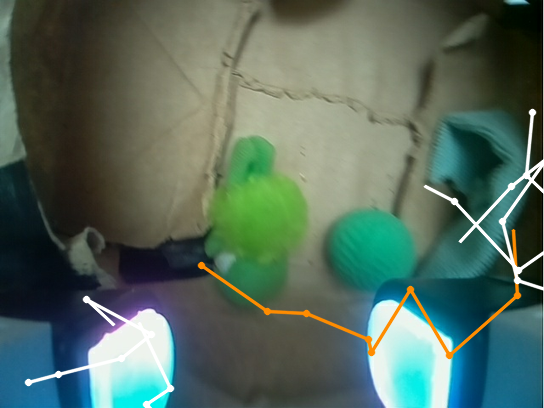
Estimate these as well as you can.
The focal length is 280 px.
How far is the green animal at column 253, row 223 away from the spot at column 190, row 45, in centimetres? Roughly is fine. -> roughly 10 cm
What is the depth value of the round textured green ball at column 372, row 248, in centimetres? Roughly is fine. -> Somewhere near 13 cm.
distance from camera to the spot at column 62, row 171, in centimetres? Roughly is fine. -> Its depth is about 14 cm.
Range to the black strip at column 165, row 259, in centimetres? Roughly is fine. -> It's about 14 cm away.
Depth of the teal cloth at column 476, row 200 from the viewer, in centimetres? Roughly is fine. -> It's roughly 13 cm from the lens.
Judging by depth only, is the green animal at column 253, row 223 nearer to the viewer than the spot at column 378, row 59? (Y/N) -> Y
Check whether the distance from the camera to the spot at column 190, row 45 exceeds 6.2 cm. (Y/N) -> Y
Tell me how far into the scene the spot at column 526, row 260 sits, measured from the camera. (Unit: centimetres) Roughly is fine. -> Approximately 14 cm.
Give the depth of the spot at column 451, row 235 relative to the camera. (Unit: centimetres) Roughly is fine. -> Depth: 15 cm.
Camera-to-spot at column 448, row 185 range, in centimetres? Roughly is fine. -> Roughly 15 cm.
